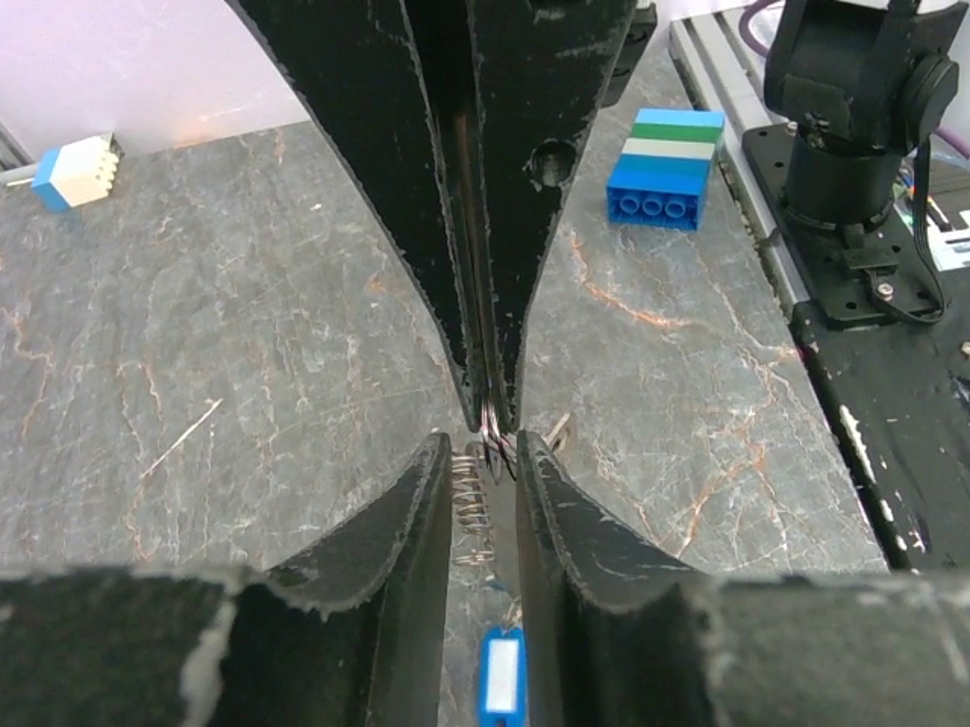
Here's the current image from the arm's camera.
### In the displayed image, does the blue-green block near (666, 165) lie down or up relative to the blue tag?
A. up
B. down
A. up

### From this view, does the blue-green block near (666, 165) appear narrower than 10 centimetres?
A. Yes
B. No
A. Yes

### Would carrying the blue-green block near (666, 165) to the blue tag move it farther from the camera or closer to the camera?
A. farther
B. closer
B. closer

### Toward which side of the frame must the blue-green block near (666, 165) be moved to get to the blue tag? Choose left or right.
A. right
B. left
B. left

